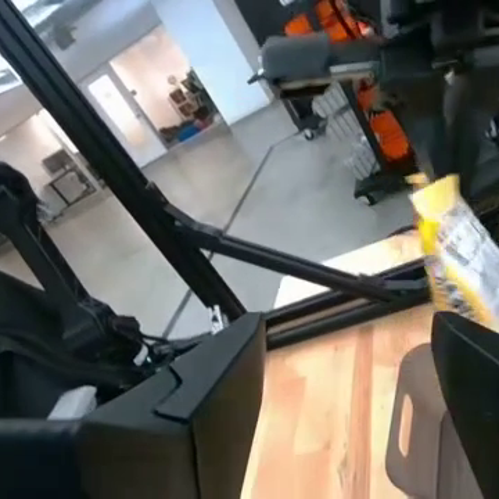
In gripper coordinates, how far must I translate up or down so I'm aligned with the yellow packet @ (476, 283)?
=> down by 0.032 m
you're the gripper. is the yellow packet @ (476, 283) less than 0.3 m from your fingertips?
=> yep
